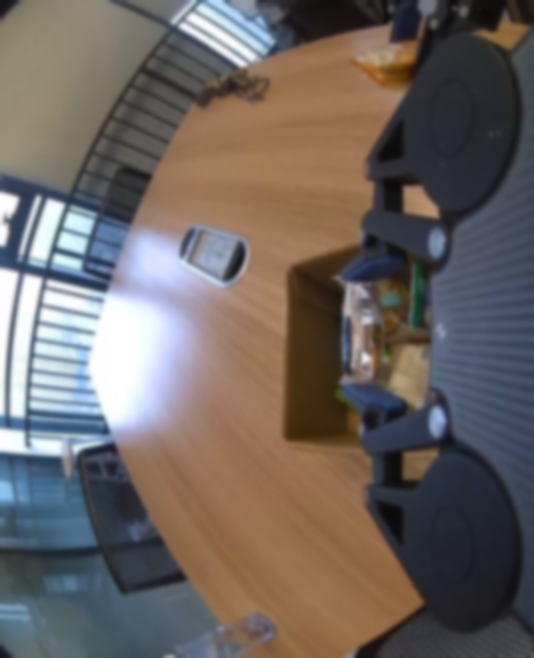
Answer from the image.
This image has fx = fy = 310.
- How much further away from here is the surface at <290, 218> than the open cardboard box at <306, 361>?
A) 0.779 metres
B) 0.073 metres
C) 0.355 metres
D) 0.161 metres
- D
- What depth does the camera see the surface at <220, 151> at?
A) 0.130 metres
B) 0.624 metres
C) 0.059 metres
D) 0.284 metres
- B
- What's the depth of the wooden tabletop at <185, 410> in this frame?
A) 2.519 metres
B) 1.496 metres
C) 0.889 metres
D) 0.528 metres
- D
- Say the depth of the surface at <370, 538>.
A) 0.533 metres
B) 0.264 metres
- B
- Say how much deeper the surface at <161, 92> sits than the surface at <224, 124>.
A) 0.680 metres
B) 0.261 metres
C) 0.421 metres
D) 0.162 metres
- A
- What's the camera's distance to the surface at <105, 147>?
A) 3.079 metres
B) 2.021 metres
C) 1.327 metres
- C
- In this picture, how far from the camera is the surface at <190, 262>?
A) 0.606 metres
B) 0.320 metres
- A
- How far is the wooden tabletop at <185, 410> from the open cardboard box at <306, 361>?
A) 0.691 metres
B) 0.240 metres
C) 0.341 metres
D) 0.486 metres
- C
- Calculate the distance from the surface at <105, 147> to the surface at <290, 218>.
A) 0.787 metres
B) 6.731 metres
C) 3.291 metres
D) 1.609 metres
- D
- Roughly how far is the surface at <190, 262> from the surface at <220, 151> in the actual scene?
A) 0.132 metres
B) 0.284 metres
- B
